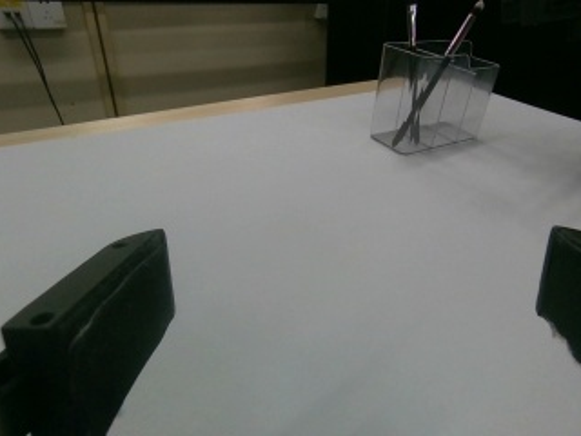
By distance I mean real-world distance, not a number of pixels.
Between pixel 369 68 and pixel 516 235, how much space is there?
3.740ft

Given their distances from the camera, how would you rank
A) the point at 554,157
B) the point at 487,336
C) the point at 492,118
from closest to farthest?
1. the point at 487,336
2. the point at 554,157
3. the point at 492,118

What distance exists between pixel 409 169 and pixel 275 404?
273 millimetres

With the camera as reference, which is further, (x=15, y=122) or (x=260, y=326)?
(x=15, y=122)

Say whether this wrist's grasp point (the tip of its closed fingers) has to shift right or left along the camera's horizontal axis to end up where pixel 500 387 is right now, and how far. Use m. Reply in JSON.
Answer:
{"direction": "right", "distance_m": 0.088}

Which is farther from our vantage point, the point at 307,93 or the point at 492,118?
the point at 307,93

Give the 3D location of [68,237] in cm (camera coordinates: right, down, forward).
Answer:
(-14.9, 1.3, 27.4)

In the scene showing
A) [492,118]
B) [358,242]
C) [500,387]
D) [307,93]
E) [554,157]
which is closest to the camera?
[500,387]

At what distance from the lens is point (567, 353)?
0.208 metres

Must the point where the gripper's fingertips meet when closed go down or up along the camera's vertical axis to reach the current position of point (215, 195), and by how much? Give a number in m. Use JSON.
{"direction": "up", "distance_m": 0.026}

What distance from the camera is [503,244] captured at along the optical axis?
0.289 metres

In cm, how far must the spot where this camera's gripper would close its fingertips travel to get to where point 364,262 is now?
15.8

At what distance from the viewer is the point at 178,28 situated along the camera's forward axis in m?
1.458

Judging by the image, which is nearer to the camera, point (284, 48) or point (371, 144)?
point (371, 144)

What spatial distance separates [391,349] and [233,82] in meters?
1.628

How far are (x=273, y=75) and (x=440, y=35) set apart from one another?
898 mm

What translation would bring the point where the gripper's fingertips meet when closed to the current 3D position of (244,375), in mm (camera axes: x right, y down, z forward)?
(-39, 69, 80)

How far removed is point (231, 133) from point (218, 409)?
314 mm

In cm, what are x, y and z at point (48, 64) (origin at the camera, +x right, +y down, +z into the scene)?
(-75.6, -48.0, 127.7)

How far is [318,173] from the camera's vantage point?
368mm

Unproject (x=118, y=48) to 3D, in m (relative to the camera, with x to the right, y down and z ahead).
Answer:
(-0.584, -0.581, 1.383)

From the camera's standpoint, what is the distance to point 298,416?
176 mm

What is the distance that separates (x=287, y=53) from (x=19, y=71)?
1.001m

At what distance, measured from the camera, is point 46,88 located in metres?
1.300

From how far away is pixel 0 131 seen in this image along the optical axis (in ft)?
4.214

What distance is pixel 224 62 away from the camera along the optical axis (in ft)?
5.282

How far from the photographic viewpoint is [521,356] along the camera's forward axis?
0.206m
